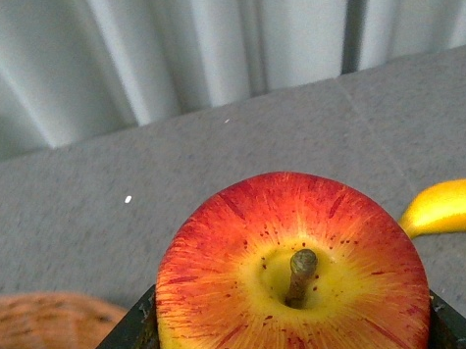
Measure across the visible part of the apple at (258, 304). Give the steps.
True span ≈ 5.7 cm
Endpoints: (156, 304), (429, 304)
Span in pixels = 429 - 156 = 273 px
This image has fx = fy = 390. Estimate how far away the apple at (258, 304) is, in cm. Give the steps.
Distance = focal length × true span / span in pixels = 390 × 5.7 / 273 = 8.1 cm
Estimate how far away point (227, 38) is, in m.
0.391
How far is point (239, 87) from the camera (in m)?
0.441
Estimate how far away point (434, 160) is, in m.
0.363
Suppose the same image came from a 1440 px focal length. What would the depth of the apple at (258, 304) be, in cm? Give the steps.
Distance = focal length × true span / span in pixels = 1440 × 5.7 / 273 = 30.1 cm
